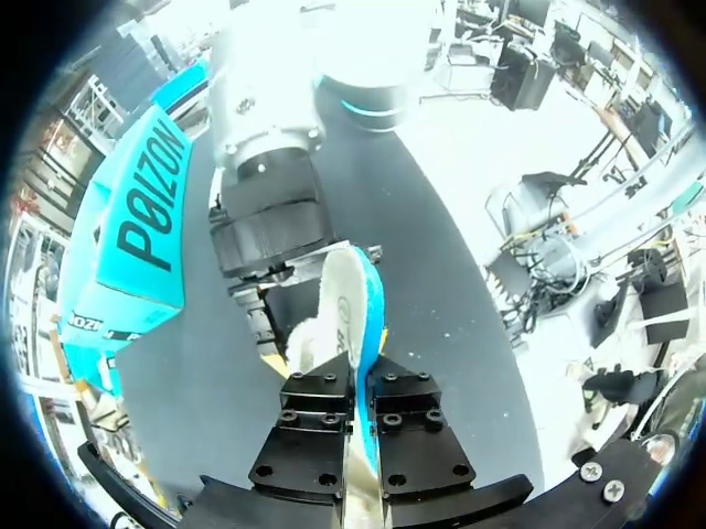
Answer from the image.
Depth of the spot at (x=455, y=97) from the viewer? About 132.7 cm from the camera.
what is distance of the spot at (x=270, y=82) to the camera 12.2 cm, roughly.
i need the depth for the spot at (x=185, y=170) Its depth is about 32.5 cm.
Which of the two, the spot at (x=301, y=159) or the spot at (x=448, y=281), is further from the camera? Probably the spot at (x=448, y=281).
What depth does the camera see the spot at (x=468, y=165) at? 113.5 cm or so.
